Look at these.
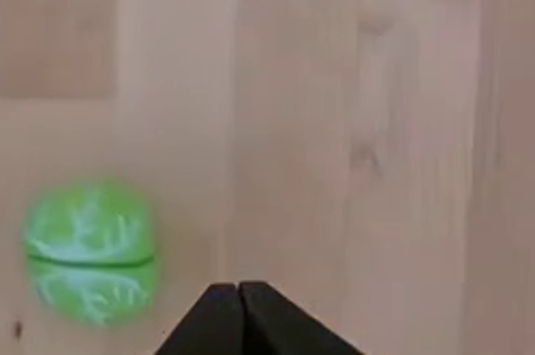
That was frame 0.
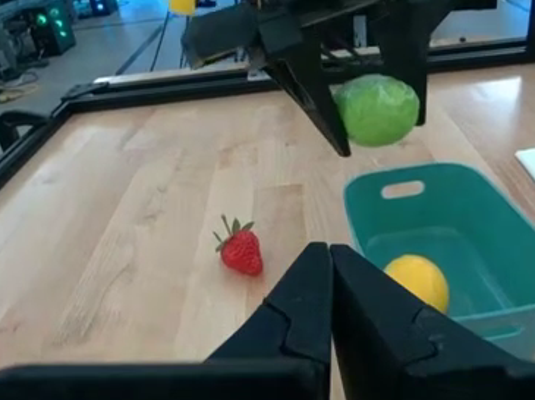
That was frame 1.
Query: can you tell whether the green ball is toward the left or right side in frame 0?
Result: left
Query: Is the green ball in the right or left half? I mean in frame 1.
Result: right
